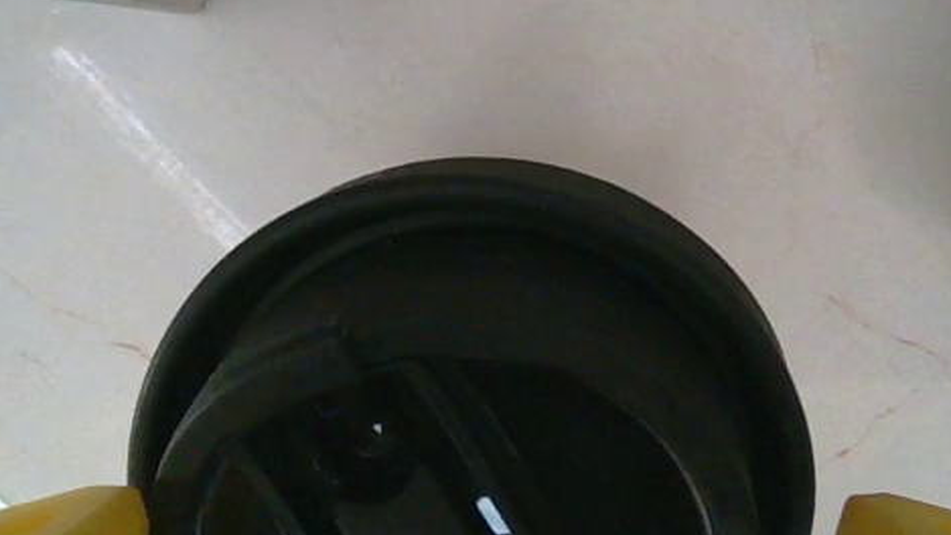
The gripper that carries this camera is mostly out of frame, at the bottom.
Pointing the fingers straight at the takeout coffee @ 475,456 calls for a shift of 0.2 centimetres to the left and 1.6 centimetres up.
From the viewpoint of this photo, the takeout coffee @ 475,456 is 8.1 centimetres away.
